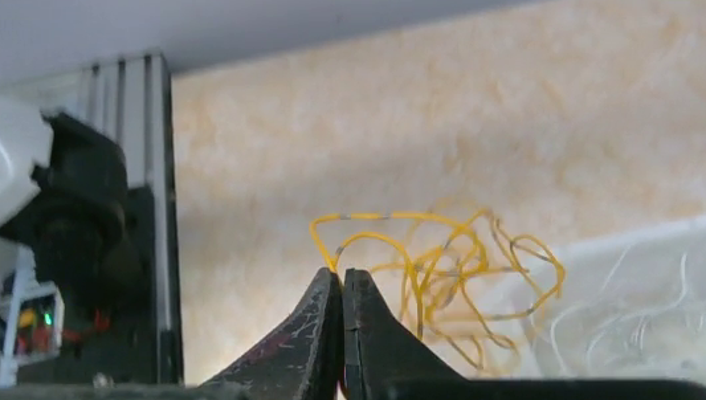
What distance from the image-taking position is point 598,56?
0.596 meters

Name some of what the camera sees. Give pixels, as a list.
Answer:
- yellow cables (449, 264)

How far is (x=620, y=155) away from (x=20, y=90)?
2.067 feet

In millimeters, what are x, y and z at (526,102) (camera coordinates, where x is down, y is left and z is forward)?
(-96, -171, 562)

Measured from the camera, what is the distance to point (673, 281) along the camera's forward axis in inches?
15.58

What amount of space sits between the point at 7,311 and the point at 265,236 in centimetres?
21.2

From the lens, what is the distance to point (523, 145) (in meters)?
0.528

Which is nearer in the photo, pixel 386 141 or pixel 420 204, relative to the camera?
pixel 420 204

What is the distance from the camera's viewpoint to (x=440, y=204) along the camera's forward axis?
49.4cm

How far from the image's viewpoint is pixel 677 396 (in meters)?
0.034

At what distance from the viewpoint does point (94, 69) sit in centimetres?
65.4

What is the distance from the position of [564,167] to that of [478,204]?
0.291 feet

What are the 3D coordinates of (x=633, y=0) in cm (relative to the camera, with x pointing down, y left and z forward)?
(-23.0, -32.4, 65.2)

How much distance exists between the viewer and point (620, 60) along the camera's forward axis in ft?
1.931

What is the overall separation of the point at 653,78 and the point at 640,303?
0.269 m

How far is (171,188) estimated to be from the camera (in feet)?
1.770

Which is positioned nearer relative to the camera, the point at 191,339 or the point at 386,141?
the point at 191,339

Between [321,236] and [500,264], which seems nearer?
[500,264]
